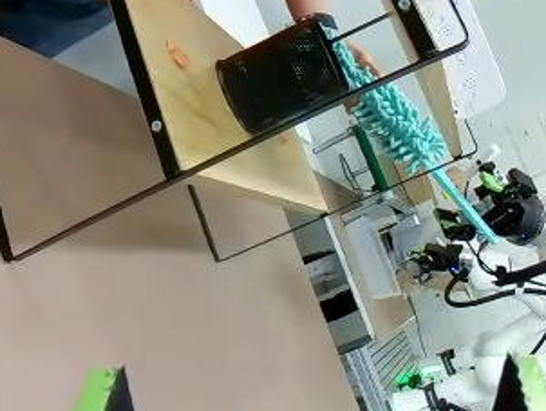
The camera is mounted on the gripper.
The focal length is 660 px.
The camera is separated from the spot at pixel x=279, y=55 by 58 cm.
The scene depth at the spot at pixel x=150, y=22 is 47 cm.
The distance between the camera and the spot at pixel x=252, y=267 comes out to 94 cm.
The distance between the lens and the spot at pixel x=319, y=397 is 98 cm.
